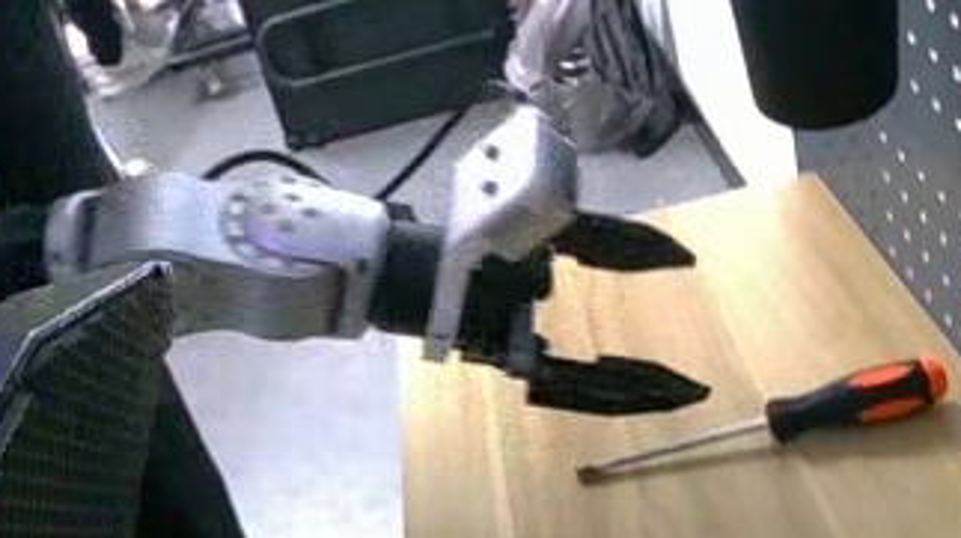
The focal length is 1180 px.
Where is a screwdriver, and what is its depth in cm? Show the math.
Location: (902, 390)
Edges: (579, 470), (948, 378)
Size in the image = √((948 − 579)² + (470 − 378)²) = 380 px
True size ≈ 17.9 cm
Depth = focal length × true size ÷ size in the image = 1180 × 17.9 ÷ 380 = 55.6 cm
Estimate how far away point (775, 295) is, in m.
0.67
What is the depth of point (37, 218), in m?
0.48
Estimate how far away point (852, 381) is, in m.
0.55
